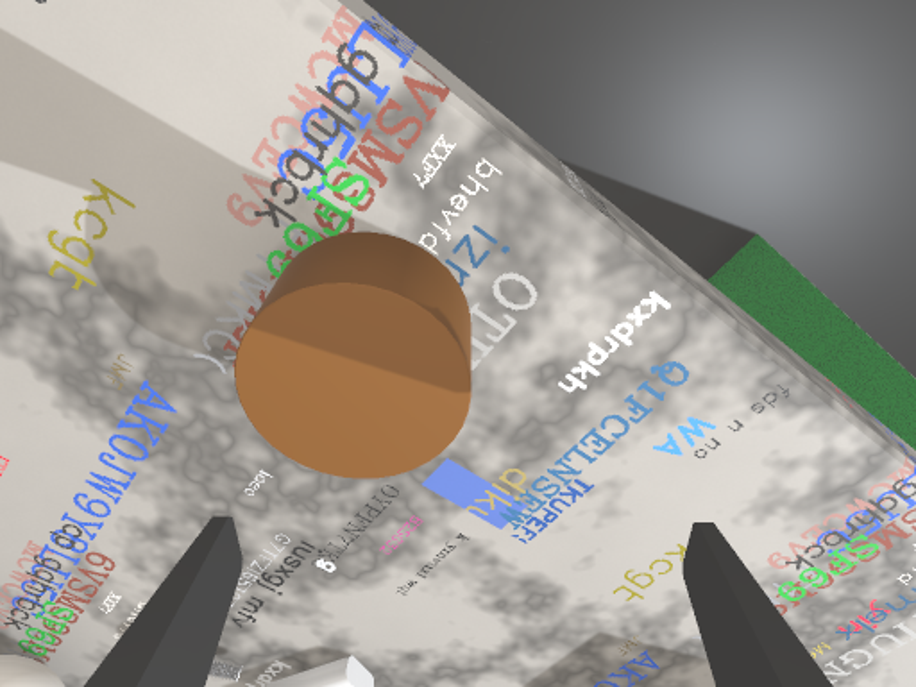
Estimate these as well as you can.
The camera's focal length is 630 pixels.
Question: If I want the fingers aimed exactly at the cylinder, how do I shift them without going forward, in cm?
Answer: left 2.2; up 2.2

Question: What distance along the pointing axis separates the jaws from the cylinder, in cm?
Answer: 3.0

Question: Need to align with the point at [129, 190]: what's my horizontal and vertical correction, in cm?
Answer: left 7.8; up 4.9

Question: How far should the end effector advance along its axis to be level with the point at [188, 337], in cm?
Answer: 6.0

